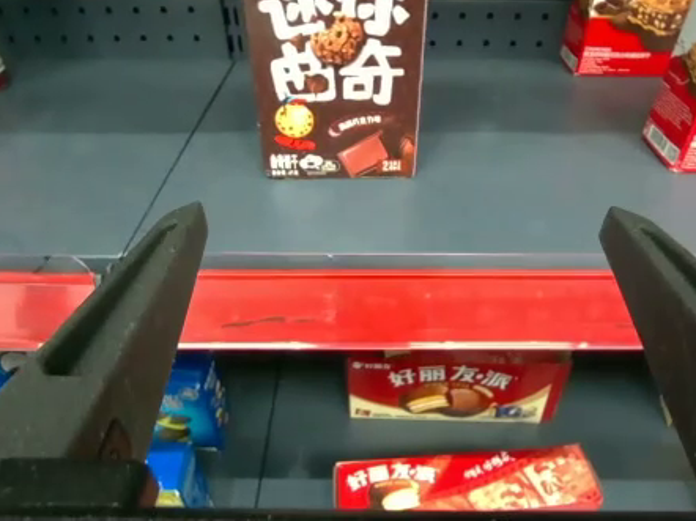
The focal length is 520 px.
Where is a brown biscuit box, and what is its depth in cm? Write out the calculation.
Location: (333, 3)
Edge pixels: (252, 66), (421, 66)
Apparent span = 421 - 252 = 169 px
Physical span ≈ 8.9 cm
Depth = focal length * physical span / apparent span = 520 * 8.9 / 169 = 27.4 cm
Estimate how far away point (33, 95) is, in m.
0.417
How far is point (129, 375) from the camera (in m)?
0.081
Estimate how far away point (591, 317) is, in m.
0.255
